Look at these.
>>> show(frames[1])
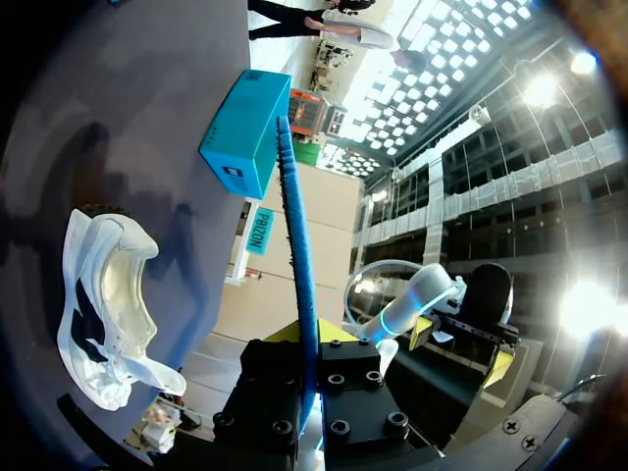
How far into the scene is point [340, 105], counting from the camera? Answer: About 3.28m
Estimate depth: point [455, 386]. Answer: About 2.83m
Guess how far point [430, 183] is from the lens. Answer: About 4.96m
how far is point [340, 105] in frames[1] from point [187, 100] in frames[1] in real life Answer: About 3.85m
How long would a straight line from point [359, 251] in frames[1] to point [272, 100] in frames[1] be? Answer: About 7.15m
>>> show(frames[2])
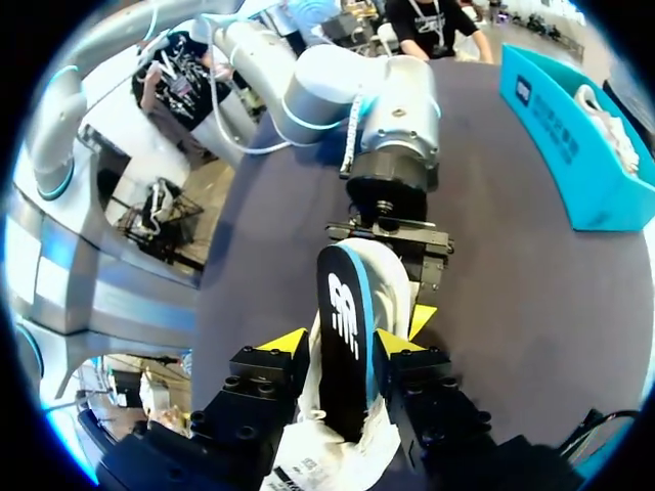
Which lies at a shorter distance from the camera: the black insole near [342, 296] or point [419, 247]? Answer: The black insole near [342, 296]
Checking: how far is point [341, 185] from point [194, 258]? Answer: About 1.85m
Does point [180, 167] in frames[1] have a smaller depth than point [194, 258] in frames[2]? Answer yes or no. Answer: Yes
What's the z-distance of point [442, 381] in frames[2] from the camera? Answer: About 0.07m
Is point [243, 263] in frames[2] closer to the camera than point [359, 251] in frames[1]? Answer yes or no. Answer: Yes
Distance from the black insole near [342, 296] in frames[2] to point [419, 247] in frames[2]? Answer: About 0.10m
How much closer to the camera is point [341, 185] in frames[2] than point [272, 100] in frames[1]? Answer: 0.10m
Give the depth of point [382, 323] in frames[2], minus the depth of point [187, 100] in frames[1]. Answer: -0.13m
